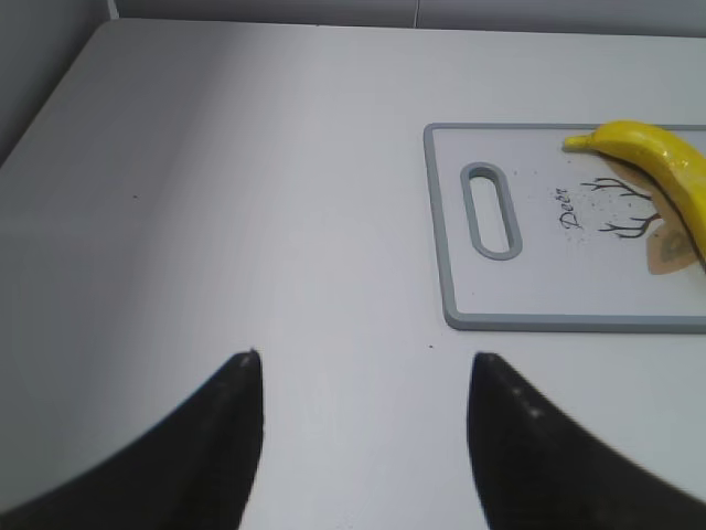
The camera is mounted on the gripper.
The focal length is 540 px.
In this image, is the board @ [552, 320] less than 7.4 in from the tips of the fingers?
no
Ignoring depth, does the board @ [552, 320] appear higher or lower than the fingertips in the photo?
higher
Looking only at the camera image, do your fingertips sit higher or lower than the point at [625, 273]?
lower
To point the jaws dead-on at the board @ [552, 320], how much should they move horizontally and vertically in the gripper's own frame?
right 5.4 in, then down 4.4 in
